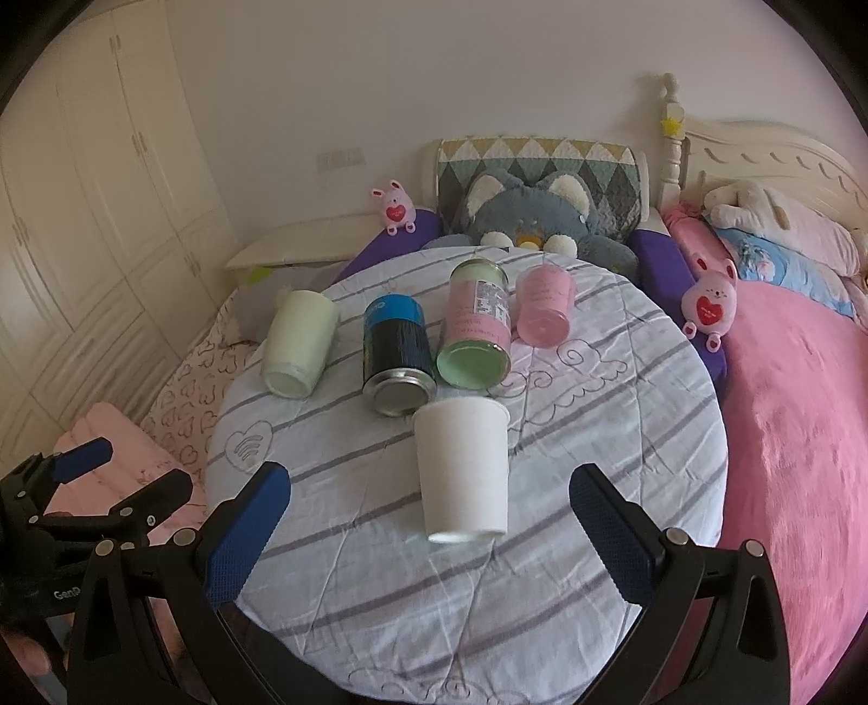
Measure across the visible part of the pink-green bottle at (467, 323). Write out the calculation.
True span ≈ 6.2 cm
Endpoints: (442, 323), (511, 325)
Apparent span = √((511 - 442)² + (325 - 323)²) = 69 px
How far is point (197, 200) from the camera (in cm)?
140.0
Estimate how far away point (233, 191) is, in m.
1.50
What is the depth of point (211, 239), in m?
1.58
